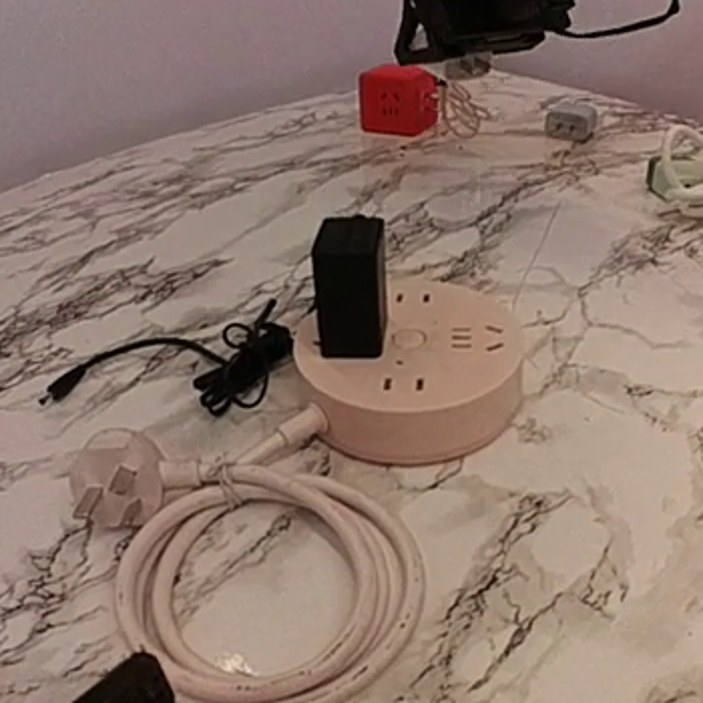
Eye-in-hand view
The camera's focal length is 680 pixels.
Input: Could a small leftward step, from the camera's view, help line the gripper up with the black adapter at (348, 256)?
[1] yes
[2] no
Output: [1]
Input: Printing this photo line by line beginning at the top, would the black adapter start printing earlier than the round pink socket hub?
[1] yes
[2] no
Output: [1]
